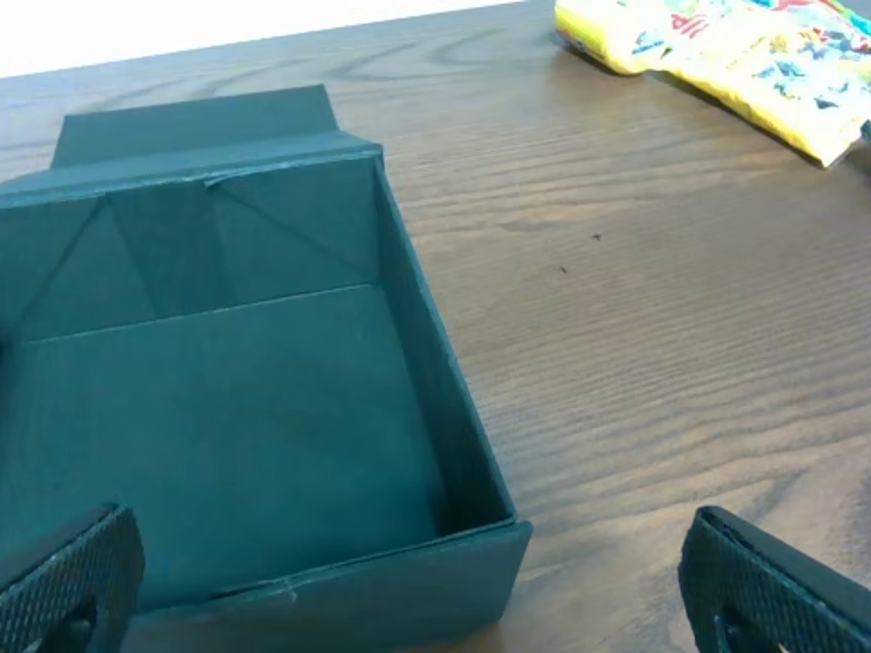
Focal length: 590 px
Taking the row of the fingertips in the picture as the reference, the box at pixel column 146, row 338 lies above it.
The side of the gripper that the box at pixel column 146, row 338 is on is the left.
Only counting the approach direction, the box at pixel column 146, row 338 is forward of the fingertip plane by 19.1 centimeters.
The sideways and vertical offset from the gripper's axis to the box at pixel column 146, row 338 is 13.1 centimeters left and 6.3 centimeters down.
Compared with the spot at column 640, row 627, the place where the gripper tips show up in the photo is higher.
